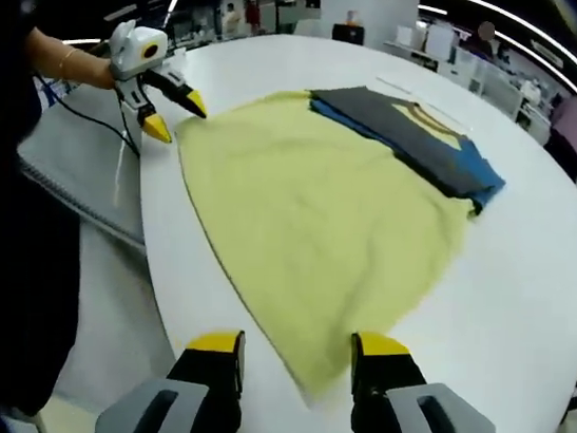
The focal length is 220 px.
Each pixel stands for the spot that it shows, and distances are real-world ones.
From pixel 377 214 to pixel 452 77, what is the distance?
8.036ft

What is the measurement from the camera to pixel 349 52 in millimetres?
784

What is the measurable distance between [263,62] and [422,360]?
78.8 cm

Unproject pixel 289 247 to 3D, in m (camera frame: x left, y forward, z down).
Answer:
(-0.001, 0.167, 0.023)

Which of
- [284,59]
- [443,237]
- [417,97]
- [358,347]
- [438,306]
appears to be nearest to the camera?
[358,347]

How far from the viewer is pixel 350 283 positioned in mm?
145

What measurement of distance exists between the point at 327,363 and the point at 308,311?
0.122ft

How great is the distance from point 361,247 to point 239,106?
0.307 meters

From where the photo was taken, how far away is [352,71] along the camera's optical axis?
0.524 metres

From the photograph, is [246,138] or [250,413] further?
[246,138]

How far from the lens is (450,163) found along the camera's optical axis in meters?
0.232

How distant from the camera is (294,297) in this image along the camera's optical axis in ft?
0.466

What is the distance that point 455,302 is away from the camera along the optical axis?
0.131 meters

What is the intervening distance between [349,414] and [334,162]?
0.226 meters

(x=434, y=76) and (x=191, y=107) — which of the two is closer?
(x=191, y=107)

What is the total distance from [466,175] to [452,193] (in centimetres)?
6.1

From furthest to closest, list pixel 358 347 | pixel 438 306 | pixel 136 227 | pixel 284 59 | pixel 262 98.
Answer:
pixel 284 59 > pixel 262 98 > pixel 136 227 > pixel 438 306 > pixel 358 347

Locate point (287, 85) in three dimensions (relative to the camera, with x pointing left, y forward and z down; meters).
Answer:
(0.004, 0.419, -0.281)

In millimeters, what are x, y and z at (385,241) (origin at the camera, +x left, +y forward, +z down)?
(-77, 165, 19)

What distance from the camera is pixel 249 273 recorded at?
0.509 ft

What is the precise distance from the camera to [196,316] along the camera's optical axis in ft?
0.444

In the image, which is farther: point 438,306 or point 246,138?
point 246,138

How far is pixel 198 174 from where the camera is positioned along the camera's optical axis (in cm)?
22.9
